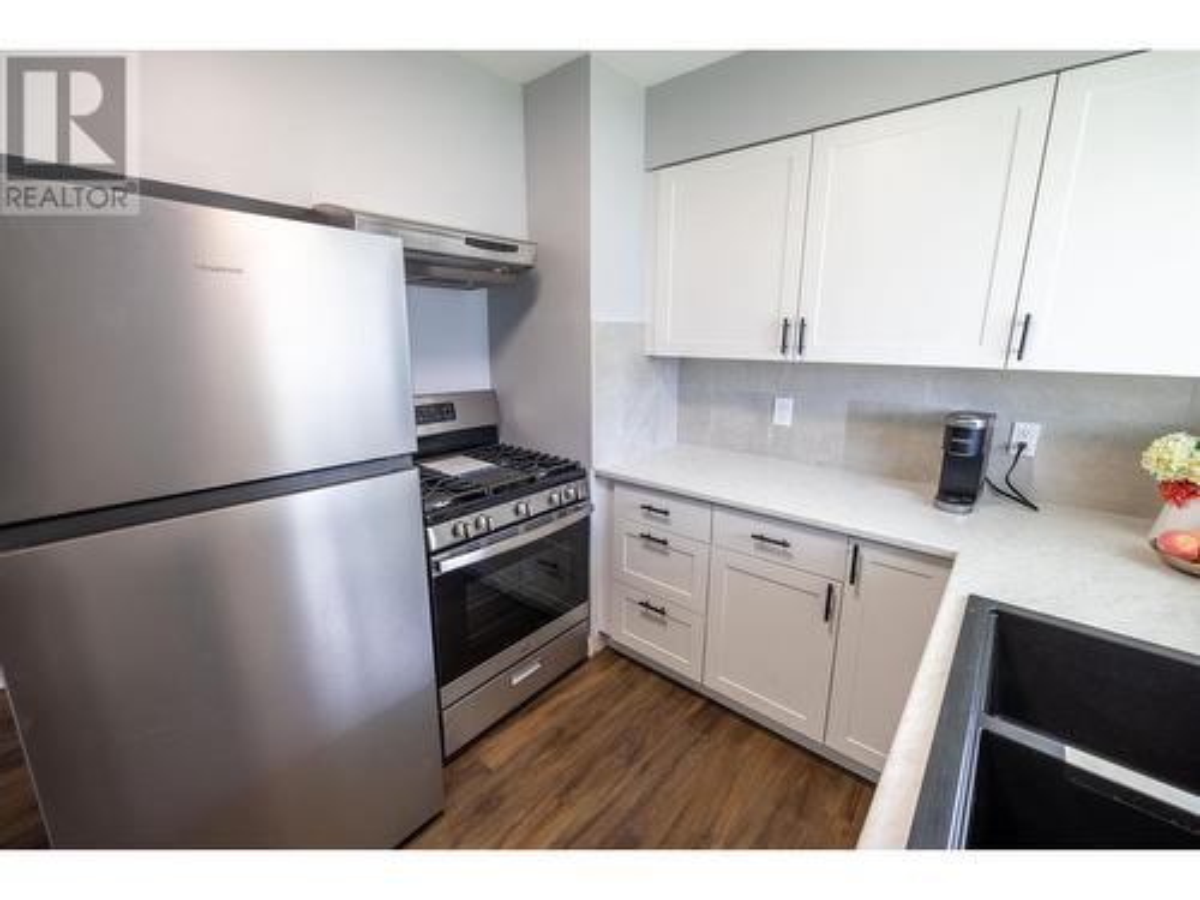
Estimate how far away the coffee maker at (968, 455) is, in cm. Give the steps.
Edge pixels: (970, 411), (956, 512)
Real size ≈ 31.0 cm
Size in the image = √((970 - 956)² + (512 - 411)²) = 102 px
Focal length ≈ 500 px
Distance from the camera = focal length × real size / size in the image = 500 × 31.0 / 102 = 152.0 cm
